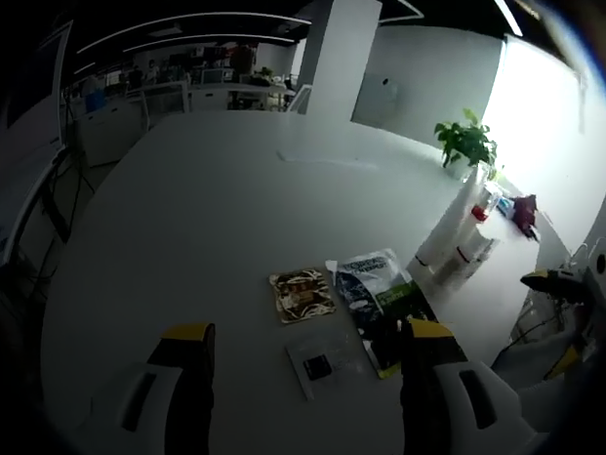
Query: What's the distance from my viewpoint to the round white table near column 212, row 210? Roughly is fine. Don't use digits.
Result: thirty centimetres
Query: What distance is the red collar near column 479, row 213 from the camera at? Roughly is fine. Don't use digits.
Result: twenty centimetres
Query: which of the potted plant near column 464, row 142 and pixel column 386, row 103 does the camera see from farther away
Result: pixel column 386, row 103
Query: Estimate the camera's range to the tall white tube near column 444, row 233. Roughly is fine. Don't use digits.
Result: twenty-one centimetres
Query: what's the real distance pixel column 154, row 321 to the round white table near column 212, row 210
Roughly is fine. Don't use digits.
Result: nineteen centimetres
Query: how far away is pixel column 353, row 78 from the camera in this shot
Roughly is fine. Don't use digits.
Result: two hundred twenty-six centimetres
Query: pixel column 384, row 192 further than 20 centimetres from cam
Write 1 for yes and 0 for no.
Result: 1
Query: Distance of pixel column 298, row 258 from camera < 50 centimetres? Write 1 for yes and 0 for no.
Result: 1
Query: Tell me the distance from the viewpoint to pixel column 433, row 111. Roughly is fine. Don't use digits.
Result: one hundred ninety-seven centimetres
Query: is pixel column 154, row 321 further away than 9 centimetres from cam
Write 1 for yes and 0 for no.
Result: 1
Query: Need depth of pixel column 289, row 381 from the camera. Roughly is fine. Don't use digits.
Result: fifteen centimetres
